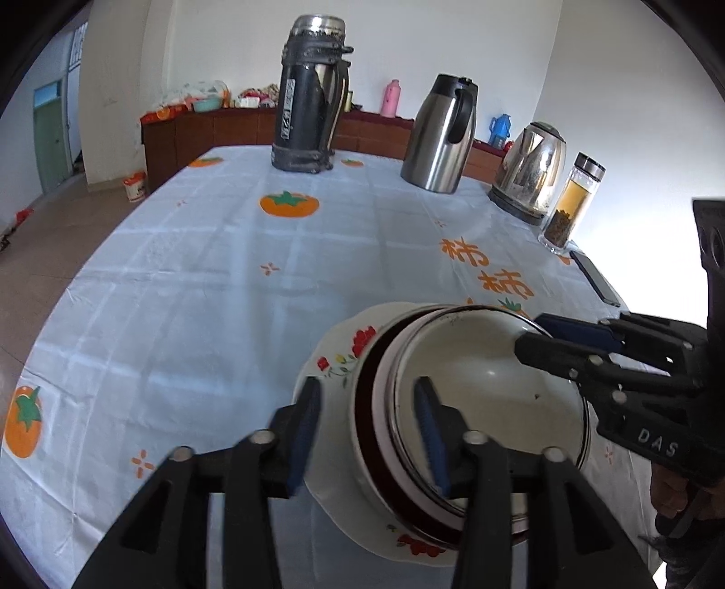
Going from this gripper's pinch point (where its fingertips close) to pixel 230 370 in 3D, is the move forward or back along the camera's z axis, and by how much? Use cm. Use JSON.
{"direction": "forward", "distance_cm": 5.5}

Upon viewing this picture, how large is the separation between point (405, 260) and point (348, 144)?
6.521 ft

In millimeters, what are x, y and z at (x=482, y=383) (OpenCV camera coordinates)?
(63, 39, 139)

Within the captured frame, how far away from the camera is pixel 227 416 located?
0.161 metres

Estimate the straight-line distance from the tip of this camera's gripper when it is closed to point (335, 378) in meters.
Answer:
0.035

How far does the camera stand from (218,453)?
0.236ft

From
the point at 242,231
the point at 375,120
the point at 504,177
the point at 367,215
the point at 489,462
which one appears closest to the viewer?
the point at 489,462

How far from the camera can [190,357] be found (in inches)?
7.25

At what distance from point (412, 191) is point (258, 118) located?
189.9 centimetres

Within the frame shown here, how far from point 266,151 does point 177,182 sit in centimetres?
24.6

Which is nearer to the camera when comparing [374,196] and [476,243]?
[476,243]

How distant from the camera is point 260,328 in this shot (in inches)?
8.54

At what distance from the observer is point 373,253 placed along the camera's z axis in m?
0.318

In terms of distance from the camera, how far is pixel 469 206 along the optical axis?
508mm

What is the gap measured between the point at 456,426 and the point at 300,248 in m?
0.265

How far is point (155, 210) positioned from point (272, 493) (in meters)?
0.452

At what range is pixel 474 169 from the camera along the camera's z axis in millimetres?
2013

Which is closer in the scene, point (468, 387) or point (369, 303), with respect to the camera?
point (468, 387)

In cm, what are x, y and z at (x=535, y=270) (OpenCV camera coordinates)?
(26.8, -6.6, 38.0)

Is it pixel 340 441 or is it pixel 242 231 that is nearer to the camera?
pixel 340 441

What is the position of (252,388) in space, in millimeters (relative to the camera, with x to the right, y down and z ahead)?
(-80, 54, 180)

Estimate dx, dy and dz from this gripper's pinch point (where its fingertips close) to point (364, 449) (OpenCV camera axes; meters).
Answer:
(0.000, 0.015, -0.039)

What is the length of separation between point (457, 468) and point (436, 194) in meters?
0.541

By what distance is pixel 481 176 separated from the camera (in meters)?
2.056

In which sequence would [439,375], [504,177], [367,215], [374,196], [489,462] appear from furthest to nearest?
[504,177]
[374,196]
[367,215]
[439,375]
[489,462]

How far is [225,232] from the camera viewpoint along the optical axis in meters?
0.303

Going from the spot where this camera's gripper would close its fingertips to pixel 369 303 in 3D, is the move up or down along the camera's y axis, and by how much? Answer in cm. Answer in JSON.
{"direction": "up", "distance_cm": 4.3}
